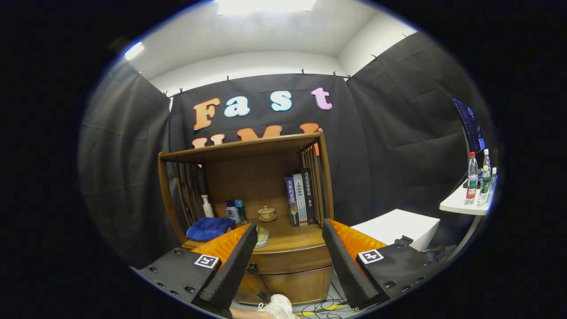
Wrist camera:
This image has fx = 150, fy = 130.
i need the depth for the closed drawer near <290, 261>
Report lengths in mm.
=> 388 millimeters
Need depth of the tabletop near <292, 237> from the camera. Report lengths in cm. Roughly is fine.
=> 49 centimeters
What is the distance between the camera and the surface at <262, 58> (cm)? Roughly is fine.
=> 139 centimeters
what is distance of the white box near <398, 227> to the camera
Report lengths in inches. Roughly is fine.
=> 20 inches
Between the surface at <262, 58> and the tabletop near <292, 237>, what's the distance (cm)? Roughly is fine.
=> 217 centimeters
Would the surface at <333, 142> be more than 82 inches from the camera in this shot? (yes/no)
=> no
